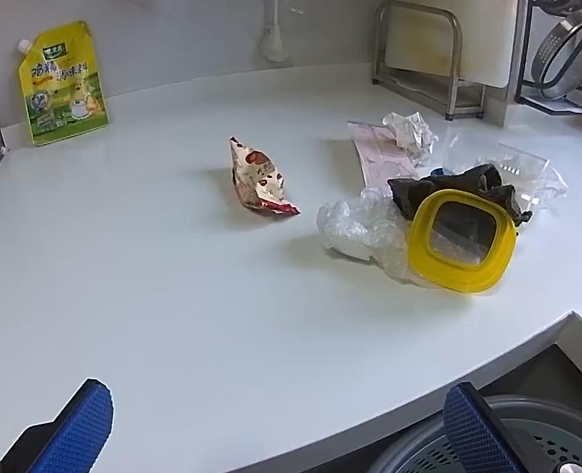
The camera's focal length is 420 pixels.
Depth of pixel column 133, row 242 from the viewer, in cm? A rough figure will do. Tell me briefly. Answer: Pixel column 133, row 242 lies at roughly 33 cm from the camera.
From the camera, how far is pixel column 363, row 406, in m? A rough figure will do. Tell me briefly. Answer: Measured from the camera, pixel column 363, row 406 is 0.21 m away.
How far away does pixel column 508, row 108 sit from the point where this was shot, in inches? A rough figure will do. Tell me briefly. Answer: Along the camera's viewing axis, pixel column 508, row 108 is 22 in out.
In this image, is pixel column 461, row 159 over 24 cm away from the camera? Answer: Yes.
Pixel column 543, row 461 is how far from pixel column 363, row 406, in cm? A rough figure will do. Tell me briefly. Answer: A string stretched from pixel column 363, row 406 to pixel column 543, row 461 would measure 15 cm.
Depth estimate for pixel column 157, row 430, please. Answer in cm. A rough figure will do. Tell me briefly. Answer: Relative to the camera, pixel column 157, row 430 sits at a depth of 19 cm.
